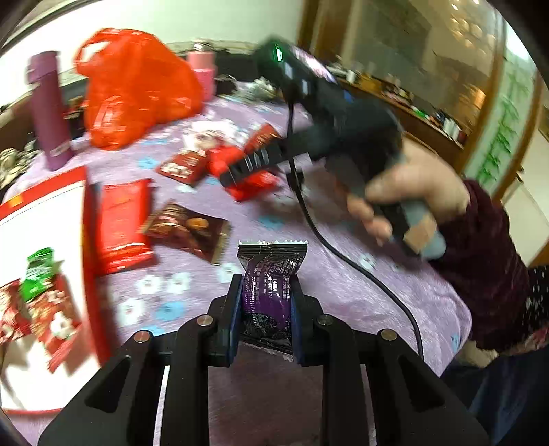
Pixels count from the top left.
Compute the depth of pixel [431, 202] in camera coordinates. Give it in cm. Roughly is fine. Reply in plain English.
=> The camera is 12 cm from pixel [431, 202].
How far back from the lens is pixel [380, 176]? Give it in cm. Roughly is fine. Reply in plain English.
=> The camera is 13 cm from pixel [380, 176].
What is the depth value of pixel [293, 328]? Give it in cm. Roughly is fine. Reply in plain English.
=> 8 cm.
